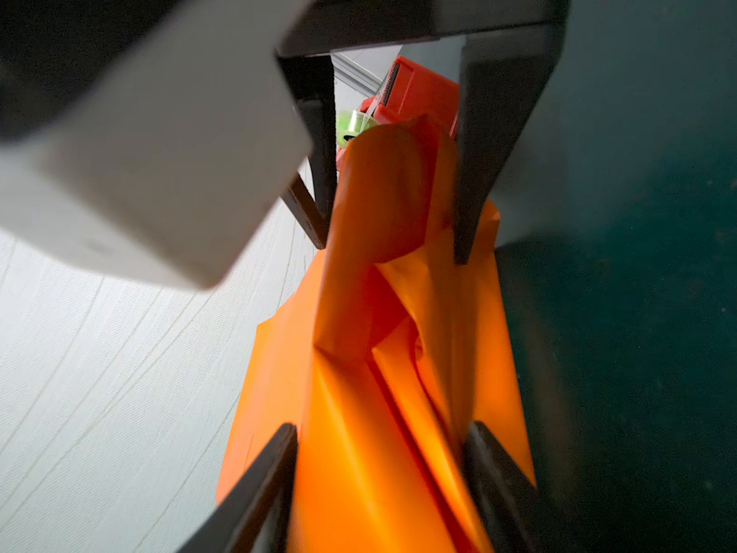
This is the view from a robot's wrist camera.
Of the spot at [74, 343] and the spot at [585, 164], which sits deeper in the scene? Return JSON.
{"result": "spot at [74, 343]"}

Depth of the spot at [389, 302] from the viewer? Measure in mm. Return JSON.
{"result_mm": 97}

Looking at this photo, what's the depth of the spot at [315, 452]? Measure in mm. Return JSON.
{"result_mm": 75}

